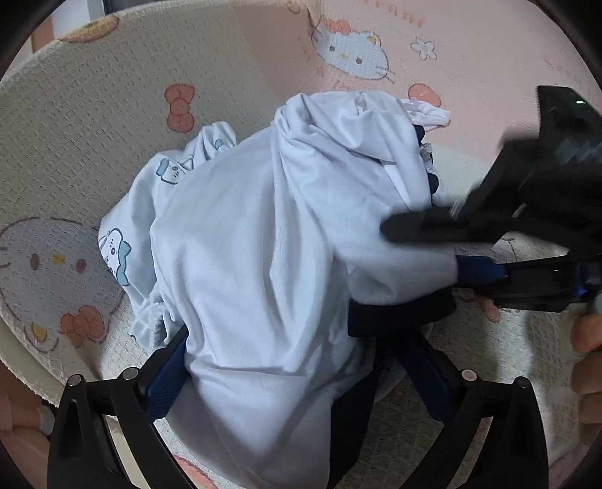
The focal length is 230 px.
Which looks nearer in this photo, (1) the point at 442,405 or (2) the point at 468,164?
(1) the point at 442,405

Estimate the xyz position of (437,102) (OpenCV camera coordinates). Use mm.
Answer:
(280, -307, 324)

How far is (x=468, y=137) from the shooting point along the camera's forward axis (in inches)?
10.77

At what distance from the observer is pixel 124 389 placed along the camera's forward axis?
0.05 metres

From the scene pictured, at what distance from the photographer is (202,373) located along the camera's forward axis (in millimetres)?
76

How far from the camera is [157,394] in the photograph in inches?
2.43

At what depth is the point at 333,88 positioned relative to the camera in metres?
0.34

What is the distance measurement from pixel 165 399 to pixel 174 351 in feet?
0.07

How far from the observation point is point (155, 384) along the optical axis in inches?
2.45

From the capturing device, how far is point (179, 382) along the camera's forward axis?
78mm

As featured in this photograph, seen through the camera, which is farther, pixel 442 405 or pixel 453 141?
pixel 453 141

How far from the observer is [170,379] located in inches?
2.84

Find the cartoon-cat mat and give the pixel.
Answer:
[93, 124]

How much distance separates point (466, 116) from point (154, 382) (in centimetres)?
54.5

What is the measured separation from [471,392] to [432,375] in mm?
20

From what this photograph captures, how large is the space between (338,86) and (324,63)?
5.5 centimetres

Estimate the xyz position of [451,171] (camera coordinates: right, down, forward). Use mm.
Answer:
(180, -99, 215)
